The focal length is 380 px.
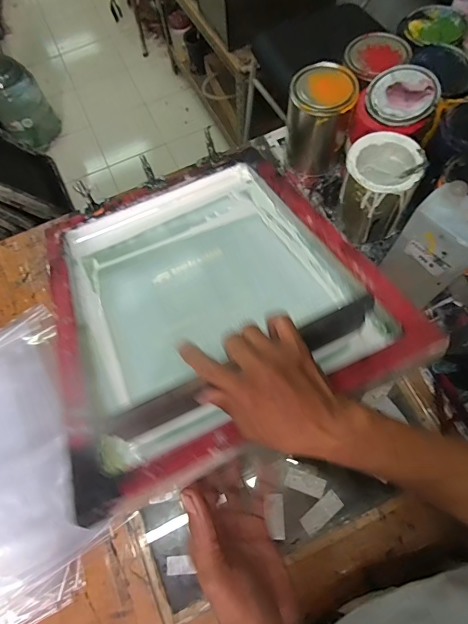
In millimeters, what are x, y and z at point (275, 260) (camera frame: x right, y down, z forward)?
(62, -77, 554)

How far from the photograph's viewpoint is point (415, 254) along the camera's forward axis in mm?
517

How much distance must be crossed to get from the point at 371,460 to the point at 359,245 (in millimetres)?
432

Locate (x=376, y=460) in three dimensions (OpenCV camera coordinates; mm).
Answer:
(120, 125, 316)

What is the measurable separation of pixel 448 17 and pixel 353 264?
48.3 centimetres

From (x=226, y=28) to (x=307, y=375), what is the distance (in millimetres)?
1210

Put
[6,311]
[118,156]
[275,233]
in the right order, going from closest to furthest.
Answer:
[275,233], [6,311], [118,156]

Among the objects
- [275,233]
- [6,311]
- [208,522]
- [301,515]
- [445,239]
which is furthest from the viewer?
[6,311]

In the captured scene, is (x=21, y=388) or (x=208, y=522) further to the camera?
(x=21, y=388)

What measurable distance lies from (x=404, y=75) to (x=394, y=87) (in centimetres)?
2.6

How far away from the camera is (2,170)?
1505 mm

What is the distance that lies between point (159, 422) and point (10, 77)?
5.595 feet

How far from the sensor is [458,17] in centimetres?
61.2

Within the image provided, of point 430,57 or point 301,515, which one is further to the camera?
point 430,57

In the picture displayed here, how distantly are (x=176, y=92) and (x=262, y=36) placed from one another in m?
1.037

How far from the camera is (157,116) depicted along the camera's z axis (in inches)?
70.10

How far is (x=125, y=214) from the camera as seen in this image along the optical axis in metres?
0.662

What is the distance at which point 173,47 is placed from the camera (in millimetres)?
1612

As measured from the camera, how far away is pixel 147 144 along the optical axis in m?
1.728

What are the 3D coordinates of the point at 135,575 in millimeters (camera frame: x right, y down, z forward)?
(-131, 350, 499)

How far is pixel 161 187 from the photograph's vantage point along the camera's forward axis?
2.169 ft

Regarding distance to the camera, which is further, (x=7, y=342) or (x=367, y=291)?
(x=7, y=342)

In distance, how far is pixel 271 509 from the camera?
0.524 metres
